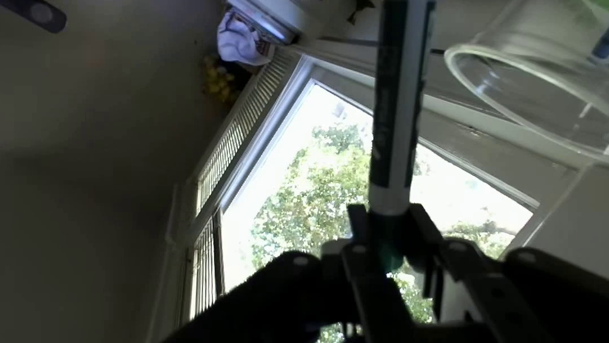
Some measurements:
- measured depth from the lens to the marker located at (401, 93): 0.13 meters
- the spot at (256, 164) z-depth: 1.48 meters
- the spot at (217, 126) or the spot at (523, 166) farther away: The spot at (217, 126)
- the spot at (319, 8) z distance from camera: 1.43 meters
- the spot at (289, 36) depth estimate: 1.60 meters
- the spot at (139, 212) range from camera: 2.20 meters
